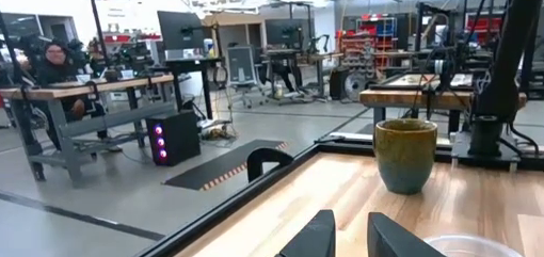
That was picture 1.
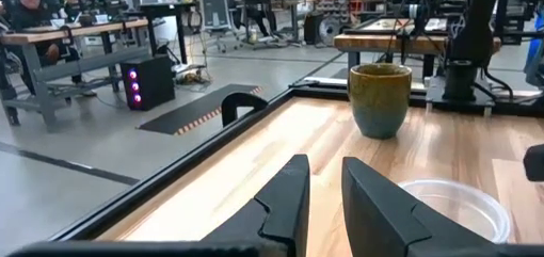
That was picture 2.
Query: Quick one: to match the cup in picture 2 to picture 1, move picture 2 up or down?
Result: down
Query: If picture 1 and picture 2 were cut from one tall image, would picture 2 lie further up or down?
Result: down
